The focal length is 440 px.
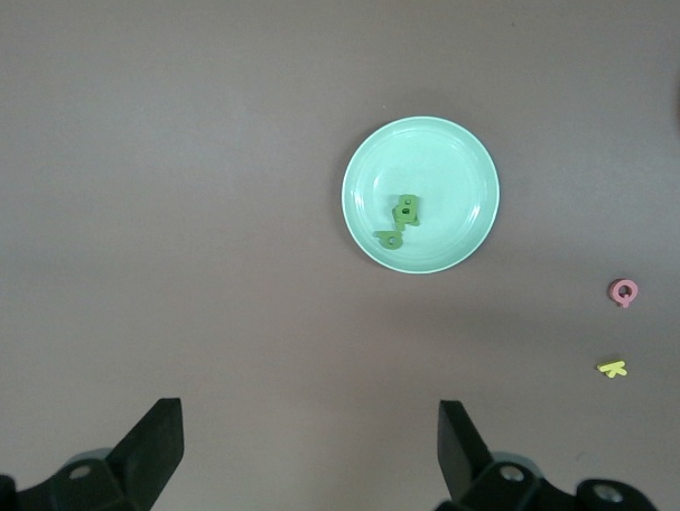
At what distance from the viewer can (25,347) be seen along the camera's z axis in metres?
0.639

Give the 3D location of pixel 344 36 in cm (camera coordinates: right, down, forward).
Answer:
(0.6, -28.1, 55.7)

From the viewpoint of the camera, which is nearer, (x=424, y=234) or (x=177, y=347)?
(x=424, y=234)

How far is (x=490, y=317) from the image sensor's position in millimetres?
603

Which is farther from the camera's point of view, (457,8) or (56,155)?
(56,155)

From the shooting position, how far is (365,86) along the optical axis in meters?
0.565

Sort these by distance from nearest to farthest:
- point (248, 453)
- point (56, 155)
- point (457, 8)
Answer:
point (457, 8) < point (56, 155) < point (248, 453)

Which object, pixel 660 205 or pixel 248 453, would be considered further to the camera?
pixel 248 453

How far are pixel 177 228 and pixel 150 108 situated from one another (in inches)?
6.44

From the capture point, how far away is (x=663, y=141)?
22.03 inches

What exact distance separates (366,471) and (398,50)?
0.594 m

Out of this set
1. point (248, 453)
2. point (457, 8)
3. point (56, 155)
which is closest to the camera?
point (457, 8)

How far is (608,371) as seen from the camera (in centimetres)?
60.0

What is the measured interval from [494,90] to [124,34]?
488mm

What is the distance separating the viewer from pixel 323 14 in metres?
0.554

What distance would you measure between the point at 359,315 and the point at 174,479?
0.389 metres

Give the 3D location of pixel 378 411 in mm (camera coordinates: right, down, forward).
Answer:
(56, 228, 631)

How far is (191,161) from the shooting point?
1.931 ft

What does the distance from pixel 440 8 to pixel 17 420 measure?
850mm

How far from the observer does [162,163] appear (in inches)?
23.23

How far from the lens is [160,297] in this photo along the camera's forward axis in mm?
619

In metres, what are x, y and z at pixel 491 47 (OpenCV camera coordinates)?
(0.192, -0.264, 0.552)

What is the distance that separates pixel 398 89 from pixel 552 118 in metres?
0.203
